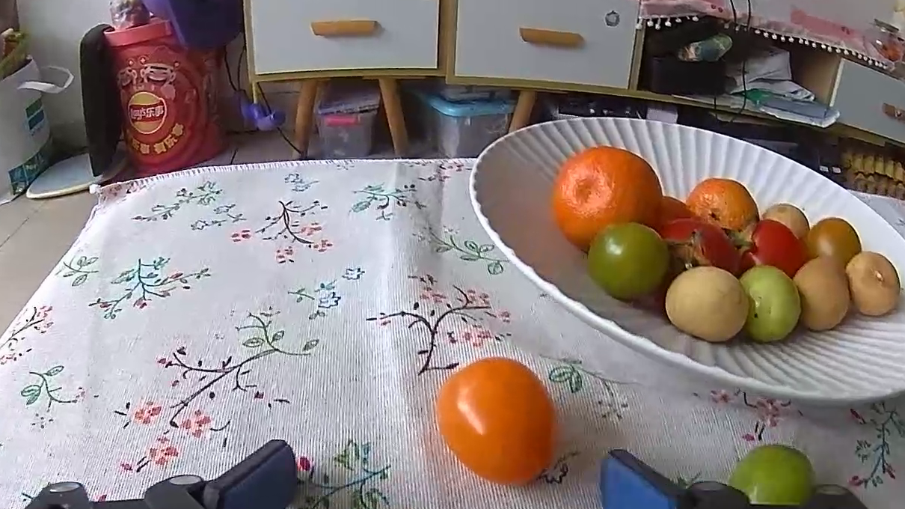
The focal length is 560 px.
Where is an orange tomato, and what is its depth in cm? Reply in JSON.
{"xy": [497, 419], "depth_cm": 14.2}
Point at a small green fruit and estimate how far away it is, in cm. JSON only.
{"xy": [772, 475], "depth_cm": 12.4}
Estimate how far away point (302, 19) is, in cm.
88.8
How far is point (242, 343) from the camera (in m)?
0.192
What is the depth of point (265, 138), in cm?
115.6
